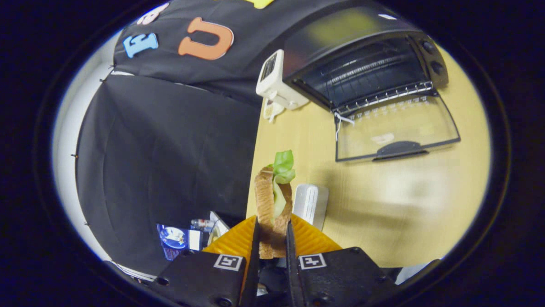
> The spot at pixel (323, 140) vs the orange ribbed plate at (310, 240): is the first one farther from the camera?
yes
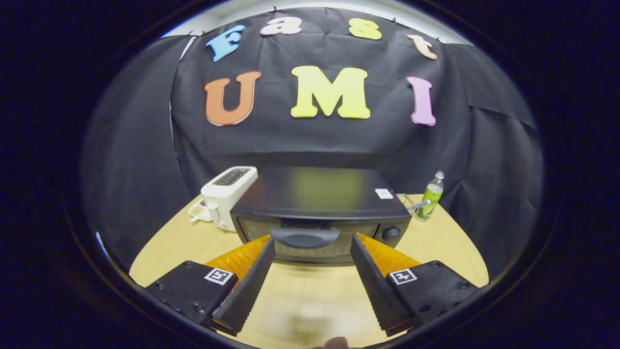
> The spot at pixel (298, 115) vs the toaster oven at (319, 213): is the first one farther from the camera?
yes
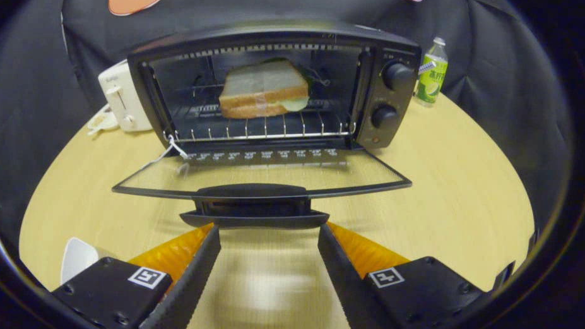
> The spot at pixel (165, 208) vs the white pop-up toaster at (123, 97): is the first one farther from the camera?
no
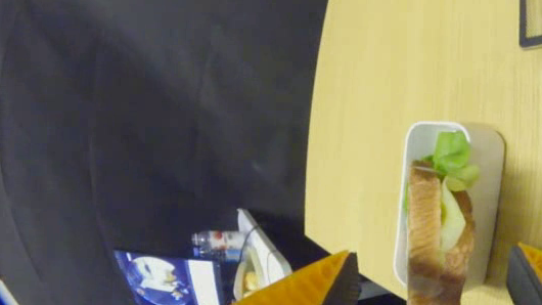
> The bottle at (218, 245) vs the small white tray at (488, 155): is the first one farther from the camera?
yes
